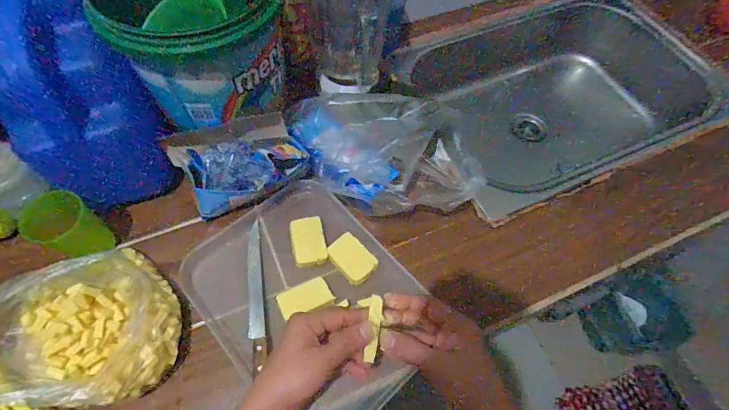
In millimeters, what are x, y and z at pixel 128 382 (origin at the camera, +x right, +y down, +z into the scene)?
(-259, 195, 408)

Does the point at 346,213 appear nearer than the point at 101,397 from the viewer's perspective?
No

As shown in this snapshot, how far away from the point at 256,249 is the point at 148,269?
0.469ft

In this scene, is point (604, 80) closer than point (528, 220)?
No

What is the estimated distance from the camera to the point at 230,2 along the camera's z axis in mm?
490

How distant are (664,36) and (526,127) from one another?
0.347 m

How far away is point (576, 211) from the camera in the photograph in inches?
22.70

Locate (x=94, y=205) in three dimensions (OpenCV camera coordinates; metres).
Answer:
(-0.370, 0.001, 0.507)

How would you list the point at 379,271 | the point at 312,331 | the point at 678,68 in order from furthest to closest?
the point at 678,68 → the point at 379,271 → the point at 312,331

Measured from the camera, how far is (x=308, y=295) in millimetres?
492

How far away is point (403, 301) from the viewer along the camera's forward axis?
37.0 centimetres

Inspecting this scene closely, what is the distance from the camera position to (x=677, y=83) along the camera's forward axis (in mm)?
851

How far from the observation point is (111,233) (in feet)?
1.740

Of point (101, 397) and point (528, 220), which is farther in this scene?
point (528, 220)

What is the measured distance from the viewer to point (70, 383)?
0.374 metres

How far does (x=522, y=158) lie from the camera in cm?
87.5

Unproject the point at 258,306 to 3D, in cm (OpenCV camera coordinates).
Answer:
(-13.6, 13.1, 48.3)

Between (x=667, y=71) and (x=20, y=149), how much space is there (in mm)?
1182

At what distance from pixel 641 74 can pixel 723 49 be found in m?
0.138

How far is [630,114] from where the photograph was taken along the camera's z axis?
0.912 m

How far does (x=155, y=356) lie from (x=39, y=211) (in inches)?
9.80

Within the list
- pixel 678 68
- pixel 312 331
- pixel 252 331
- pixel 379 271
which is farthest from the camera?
pixel 678 68

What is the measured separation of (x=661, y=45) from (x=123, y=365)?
114.4cm
